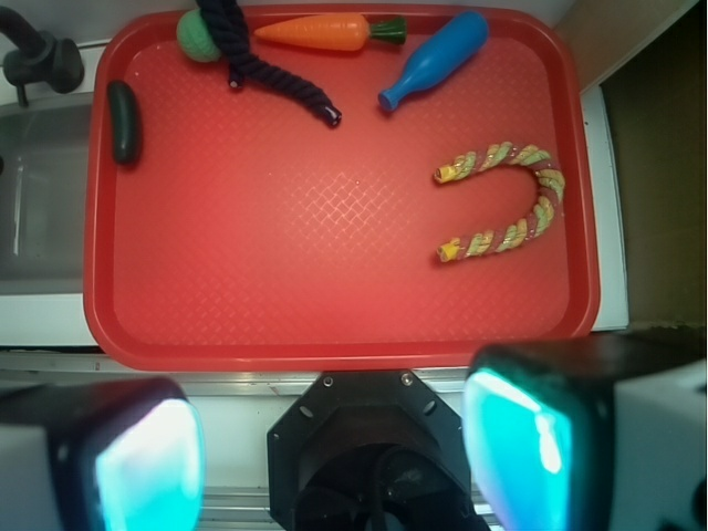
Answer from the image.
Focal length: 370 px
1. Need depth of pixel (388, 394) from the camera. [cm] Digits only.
27.5
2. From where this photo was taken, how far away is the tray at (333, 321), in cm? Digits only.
29.4
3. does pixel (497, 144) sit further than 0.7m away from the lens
No.
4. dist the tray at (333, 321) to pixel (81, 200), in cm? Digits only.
24.3
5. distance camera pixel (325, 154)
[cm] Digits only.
30.6
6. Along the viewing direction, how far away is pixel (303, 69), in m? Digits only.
0.311
